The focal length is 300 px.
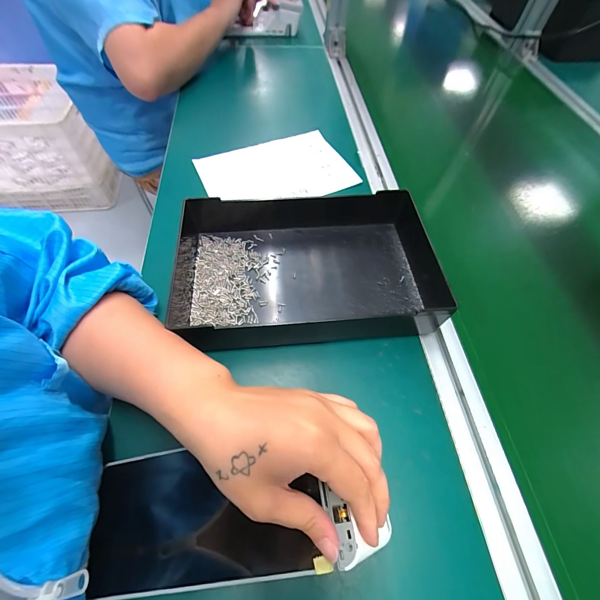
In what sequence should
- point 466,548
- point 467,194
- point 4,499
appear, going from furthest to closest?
1. point 467,194
2. point 466,548
3. point 4,499

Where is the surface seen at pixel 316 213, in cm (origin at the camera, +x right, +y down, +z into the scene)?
(2.0, -10.4, 36.7)

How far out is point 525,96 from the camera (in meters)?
0.83

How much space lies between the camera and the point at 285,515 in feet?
0.54

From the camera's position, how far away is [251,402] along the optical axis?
0.605 ft

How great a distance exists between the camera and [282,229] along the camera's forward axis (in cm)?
38.2

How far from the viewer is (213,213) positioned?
0.36m

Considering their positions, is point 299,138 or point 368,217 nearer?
point 368,217

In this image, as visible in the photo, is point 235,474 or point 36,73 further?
point 36,73

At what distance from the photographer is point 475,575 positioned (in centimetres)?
21.8

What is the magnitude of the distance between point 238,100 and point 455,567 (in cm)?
73.1

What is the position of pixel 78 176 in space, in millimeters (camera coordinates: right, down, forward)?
(-919, -514, 1266)

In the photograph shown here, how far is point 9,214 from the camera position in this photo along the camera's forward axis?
26.5 centimetres

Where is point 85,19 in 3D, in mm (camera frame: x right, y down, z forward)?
(-326, -426, 463)

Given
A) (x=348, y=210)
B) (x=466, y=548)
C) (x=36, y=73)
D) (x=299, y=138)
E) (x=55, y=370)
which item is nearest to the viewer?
(x=55, y=370)

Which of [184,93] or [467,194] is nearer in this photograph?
[184,93]

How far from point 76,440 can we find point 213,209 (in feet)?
0.83

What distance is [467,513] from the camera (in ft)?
0.79

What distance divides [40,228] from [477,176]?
1.18m

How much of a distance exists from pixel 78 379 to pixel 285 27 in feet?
2.87

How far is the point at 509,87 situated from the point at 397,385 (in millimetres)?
954

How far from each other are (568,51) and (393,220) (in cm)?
77.2

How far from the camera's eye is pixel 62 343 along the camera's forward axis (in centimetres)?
22.5
